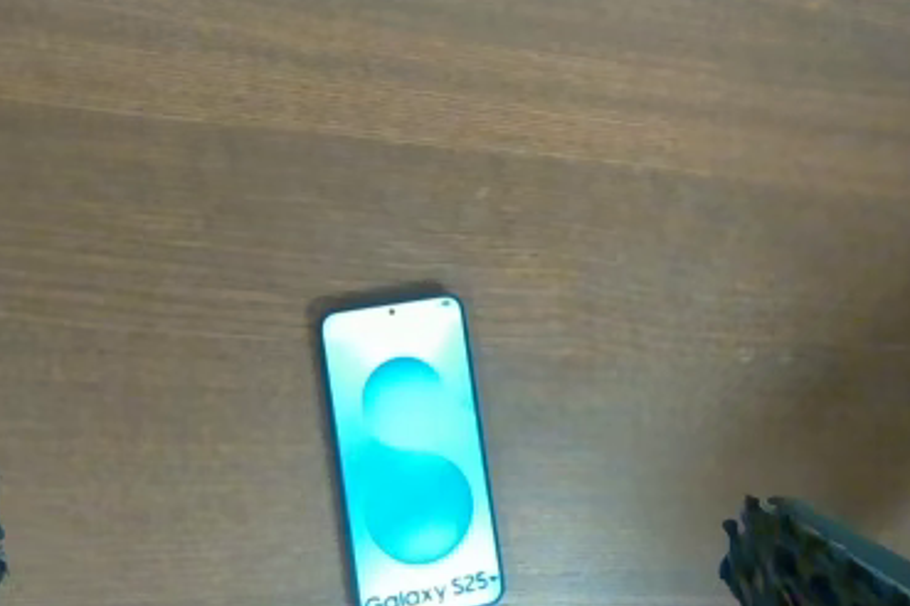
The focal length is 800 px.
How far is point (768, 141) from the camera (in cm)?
47.9
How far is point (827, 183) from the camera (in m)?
0.487
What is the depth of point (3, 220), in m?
0.371
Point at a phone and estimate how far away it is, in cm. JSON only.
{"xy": [393, 346], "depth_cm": 39.8}
